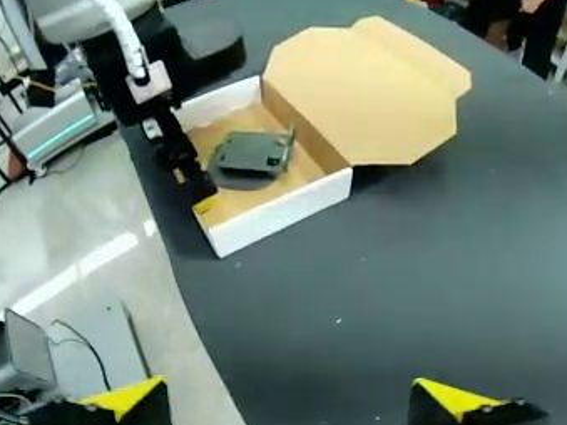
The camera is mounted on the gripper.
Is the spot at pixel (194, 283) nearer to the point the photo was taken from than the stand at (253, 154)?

Yes

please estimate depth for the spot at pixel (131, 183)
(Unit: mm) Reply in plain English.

The spot at pixel (131, 183) has a depth from the camera of 1464 mm.

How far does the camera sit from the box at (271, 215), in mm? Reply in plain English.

The box at (271, 215) is at a depth of 312 mm.

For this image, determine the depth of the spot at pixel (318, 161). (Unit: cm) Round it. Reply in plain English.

The spot at pixel (318, 161) is at a depth of 37 cm.

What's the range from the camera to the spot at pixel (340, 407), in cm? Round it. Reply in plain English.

The spot at pixel (340, 407) lies at roughly 23 cm from the camera.

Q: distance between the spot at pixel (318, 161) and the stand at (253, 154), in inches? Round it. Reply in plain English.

In the real scene, the spot at pixel (318, 161) and the stand at (253, 154) are separated by 3 in, point to point.

